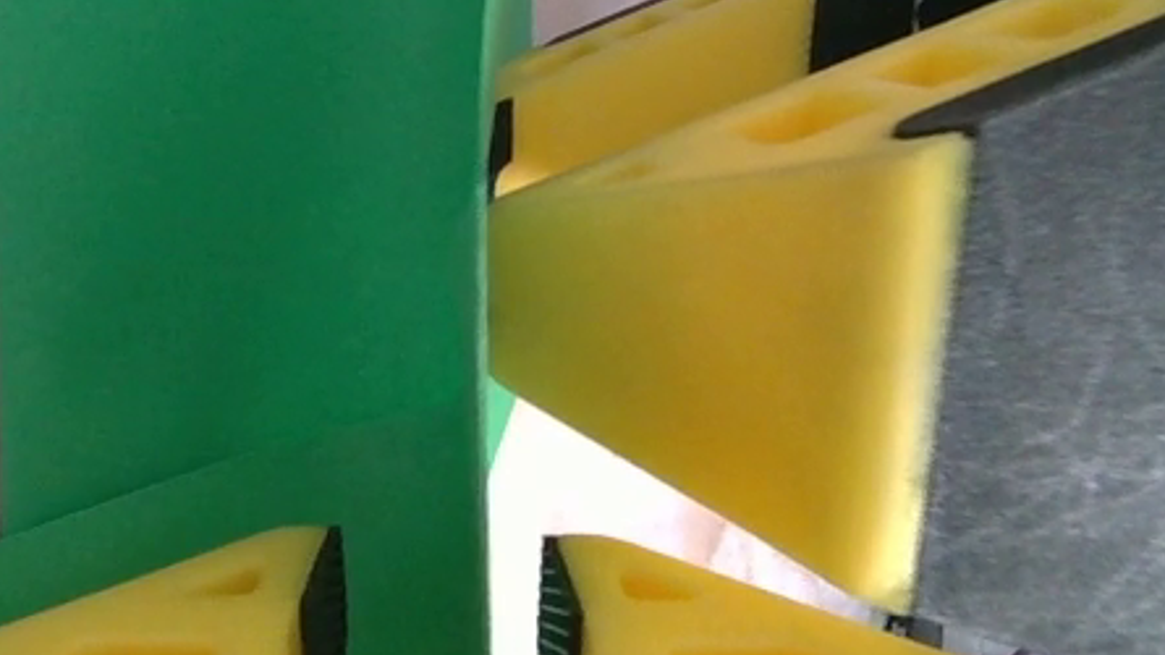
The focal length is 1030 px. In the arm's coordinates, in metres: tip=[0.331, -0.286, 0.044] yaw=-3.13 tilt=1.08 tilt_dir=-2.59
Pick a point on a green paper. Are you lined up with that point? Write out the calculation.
Green paper: at (9, 582)
Going straight down, the gripper lands at: (218, 530)
Offset right in the picture ≈ -0.027 m
Offset up in the picture ≈ 0.002 m
Picture right, in the arm's axes = (cos(yaw), sin(yaw)) = (cos(-3.13), sin(-3.13)) = (-1.000, -0.012)
Picture up, in the arm's axes = (-sin(yaw), cos(yaw)) = (0.012, -1.000)
Move = offset right · picture right + offset up · picture up = -0.027 · (-1.000, -0.012) + 0.002 · (0.012, -1.000) = (0.027, -0.002) m
New position = tip + move = (0.331, -0.286) + (0.027, -0.002) = (0.358, -0.288) m
Length of the move = √(0.027² + (-0.002)²) = 0.027 m
Lined up (within 0.02 m)? 0.027 ≥ 0.02, so no
